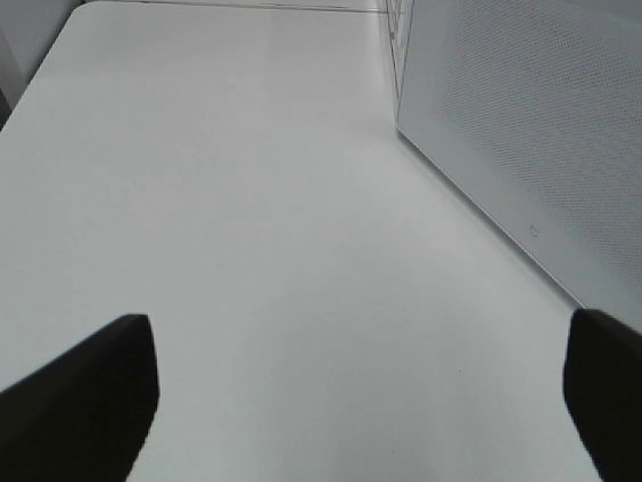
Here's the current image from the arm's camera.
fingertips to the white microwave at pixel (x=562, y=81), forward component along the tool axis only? Approx. 257 mm.
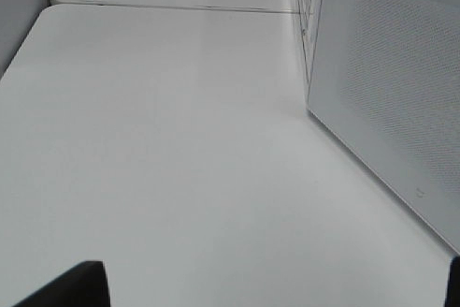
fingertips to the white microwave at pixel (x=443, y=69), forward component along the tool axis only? Approx. 257 mm.
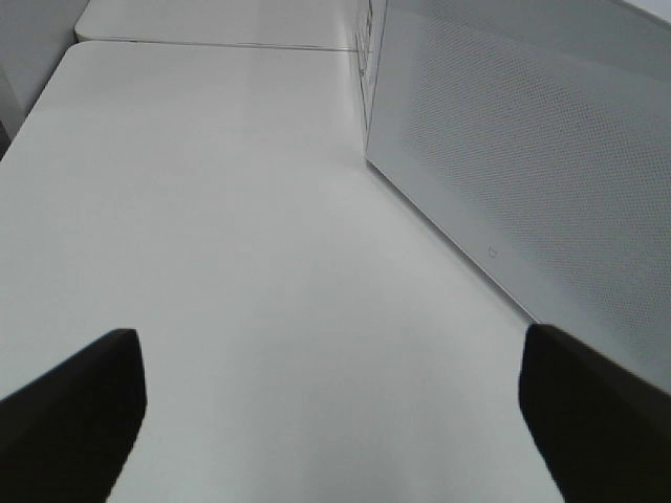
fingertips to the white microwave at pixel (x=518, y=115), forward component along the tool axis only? Approx. 257 mm.
